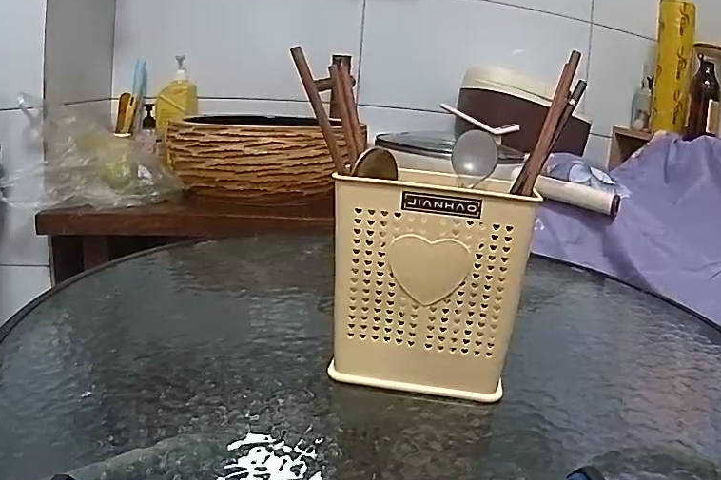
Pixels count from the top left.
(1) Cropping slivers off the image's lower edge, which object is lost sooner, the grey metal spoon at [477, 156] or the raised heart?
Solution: the raised heart
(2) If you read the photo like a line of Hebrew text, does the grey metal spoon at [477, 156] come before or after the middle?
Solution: before
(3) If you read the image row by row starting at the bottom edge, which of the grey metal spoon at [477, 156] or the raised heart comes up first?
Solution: the raised heart
